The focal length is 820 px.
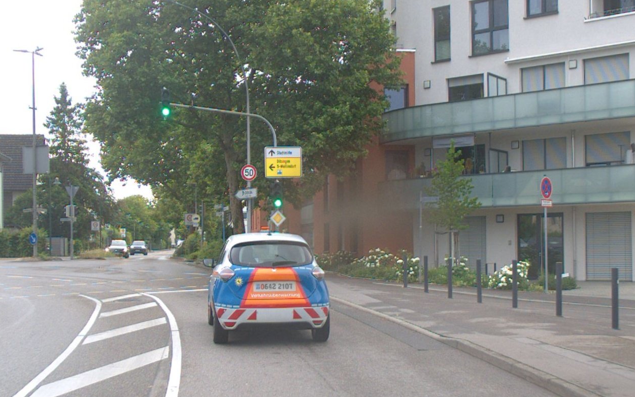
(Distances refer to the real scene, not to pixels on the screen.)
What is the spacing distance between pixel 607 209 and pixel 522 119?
470cm

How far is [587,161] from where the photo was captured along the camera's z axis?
105 ft

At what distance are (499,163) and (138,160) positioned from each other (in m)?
32.6

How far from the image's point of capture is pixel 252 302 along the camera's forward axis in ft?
36.1

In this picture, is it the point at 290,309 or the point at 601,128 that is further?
the point at 601,128

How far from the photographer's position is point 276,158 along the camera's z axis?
92.4 feet

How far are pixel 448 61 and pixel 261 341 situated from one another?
26539 mm

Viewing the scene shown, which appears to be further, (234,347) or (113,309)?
(113,309)

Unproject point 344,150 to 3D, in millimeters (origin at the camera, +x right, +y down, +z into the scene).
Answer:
(1070, -1814, 32469)

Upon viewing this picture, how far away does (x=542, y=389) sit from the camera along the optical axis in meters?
8.25

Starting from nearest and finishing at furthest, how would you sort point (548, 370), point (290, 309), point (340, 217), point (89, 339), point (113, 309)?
point (548, 370) < point (290, 309) < point (89, 339) < point (113, 309) < point (340, 217)

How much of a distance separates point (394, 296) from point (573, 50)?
17624 mm

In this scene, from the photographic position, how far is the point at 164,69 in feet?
103

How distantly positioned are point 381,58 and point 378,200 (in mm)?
6767

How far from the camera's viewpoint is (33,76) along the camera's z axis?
44.4 m

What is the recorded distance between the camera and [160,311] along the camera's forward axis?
55.8ft

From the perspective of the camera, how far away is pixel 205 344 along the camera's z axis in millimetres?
11620

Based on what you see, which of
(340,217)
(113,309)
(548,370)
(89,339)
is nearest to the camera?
(548,370)

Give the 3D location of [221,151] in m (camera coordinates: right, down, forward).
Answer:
(-4.60, -2.15, 39.11)

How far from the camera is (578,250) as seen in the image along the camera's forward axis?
3259cm

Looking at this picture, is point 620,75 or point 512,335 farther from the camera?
point 620,75

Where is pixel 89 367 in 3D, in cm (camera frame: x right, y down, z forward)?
(-278, 196, 983)

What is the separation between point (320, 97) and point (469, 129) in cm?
614
